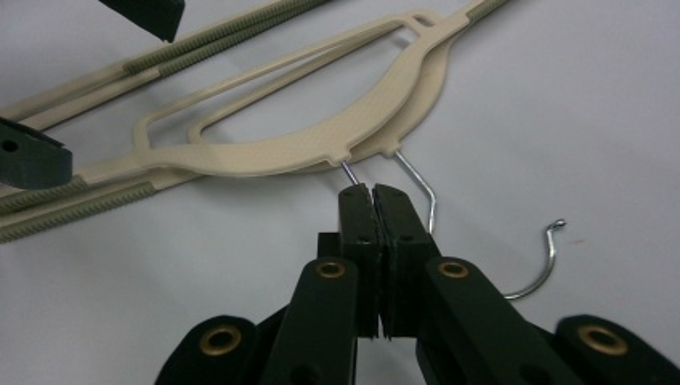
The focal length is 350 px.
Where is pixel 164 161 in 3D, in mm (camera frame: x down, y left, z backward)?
(-14, 77, -153)

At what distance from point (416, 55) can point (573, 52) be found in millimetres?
82

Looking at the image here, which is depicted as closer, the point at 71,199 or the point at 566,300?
the point at 566,300

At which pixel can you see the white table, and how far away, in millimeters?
(578, 103), 163 millimeters

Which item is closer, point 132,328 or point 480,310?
point 480,310

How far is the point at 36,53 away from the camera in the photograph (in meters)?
0.219

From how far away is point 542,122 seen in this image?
0.160 meters

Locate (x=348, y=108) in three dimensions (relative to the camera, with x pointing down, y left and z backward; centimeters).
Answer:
(-4.0, -0.5, -16.3)

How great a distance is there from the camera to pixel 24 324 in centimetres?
13.4

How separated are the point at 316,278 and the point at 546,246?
4.11 inches

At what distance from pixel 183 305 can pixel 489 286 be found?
11.3 cm

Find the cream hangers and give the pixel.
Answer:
(321, 145)

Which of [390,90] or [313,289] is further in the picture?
[390,90]

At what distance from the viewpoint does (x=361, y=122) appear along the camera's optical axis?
0.157 m

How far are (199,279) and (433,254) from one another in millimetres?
98

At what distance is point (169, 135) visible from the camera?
17.6cm

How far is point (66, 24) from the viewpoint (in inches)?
9.14

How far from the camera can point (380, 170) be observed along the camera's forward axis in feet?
0.508

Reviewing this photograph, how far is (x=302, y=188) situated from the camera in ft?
0.505
